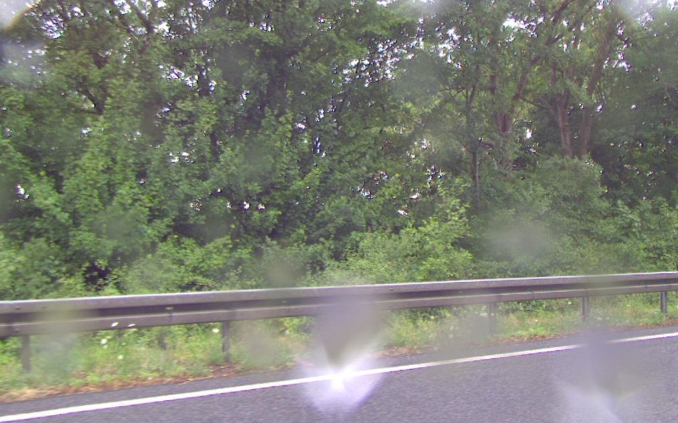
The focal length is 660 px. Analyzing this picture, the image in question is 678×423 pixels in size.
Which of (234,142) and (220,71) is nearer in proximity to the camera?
(234,142)

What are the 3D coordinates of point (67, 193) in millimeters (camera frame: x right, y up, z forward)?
(-3997, 254, 9373)

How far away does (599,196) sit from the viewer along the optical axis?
1695 cm

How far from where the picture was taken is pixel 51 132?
9499mm

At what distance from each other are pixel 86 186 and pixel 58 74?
1.79 meters

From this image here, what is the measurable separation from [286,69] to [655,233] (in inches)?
390

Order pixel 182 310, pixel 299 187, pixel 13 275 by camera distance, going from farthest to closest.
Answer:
pixel 299 187
pixel 13 275
pixel 182 310

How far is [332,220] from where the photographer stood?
11661mm

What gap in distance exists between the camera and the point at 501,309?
11.7 metres

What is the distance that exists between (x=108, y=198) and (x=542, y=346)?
593 cm

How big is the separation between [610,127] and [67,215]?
15.0 metres

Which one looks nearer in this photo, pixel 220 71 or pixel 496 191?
pixel 220 71

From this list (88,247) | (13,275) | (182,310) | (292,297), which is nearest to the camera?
(182,310)

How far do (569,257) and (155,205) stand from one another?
8.13 m

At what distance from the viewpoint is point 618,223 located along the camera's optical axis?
64.0 ft

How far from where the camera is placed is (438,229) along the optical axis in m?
10.8

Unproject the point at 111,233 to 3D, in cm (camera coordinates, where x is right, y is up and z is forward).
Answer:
(-322, -30, 905)

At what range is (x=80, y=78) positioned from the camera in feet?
31.3

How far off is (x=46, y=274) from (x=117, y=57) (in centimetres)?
326

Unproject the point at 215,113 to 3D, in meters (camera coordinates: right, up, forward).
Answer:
(-2.12, 1.60, 11.05)

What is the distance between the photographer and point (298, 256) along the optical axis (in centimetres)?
1108

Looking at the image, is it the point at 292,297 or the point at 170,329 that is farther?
the point at 170,329

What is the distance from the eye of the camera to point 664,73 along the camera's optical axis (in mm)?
19027
